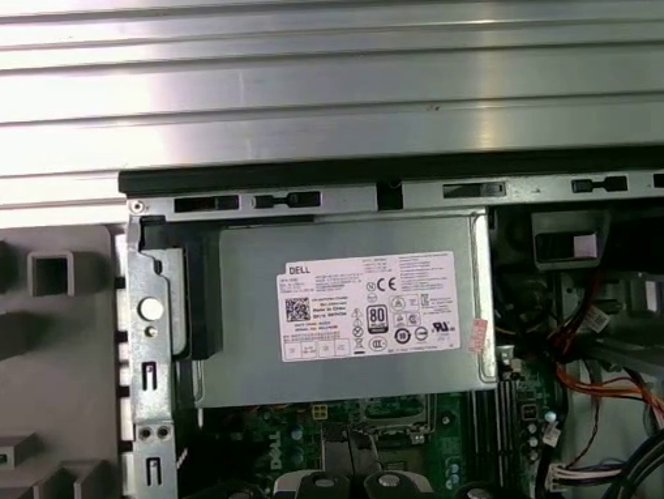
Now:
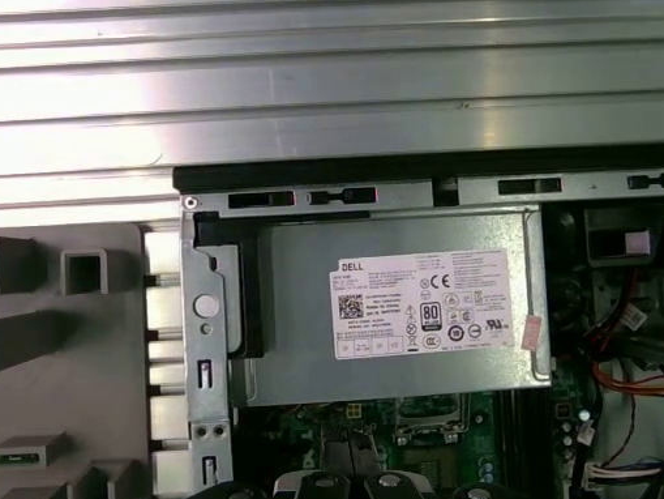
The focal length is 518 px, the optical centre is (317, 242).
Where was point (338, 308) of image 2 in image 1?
[285, 311]
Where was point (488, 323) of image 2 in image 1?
[435, 325]
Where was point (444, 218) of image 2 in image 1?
[390, 222]
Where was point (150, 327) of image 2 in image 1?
[120, 328]
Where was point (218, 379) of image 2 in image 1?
[163, 381]
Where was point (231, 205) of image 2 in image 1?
[177, 209]
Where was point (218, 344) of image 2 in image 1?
[162, 346]
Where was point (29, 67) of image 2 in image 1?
[0, 70]
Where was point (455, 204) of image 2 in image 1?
[400, 208]
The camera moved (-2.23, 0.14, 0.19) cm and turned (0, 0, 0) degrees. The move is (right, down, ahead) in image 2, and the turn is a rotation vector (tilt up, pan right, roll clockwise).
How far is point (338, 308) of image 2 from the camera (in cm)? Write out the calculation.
Match in image 1: (285, 311)
Lens distortion: small
With the camera's turn undone = (285, 311) rotated by (0, 0, 0) degrees = (285, 311)
Parallax in x = 285 - 338 = -53 px
Pixels from centre = 285 - 317 = -32 px
Depth = (focal length * move right - pixels from centre * move ahead) / parallax = (518 * (-2.23) - (-32) * 0.19) / (-53) = (-1155.14 - (-6.08)) / (-53) = -1149.06 / (-53) = 21.7 cm
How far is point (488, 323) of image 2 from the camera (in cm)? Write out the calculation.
Match in image 1: (435, 325)
Lens distortion: small
With the camera's turn undone = (435, 325) rotated by (0, 0, 0) degrees = (435, 325)
Parallax in x = 435 - 488 = -53 px
Pixels from centre = 435 - 317 = 118 px
Depth = (focal length * move right - pixels from centre * move ahead) / parallax = (518 * (-2.23) - 118 * 0.19) / (-53) = (-1155.14 - 22.42) / (-53) = -1177.56 / (-53) = 22.2 cm
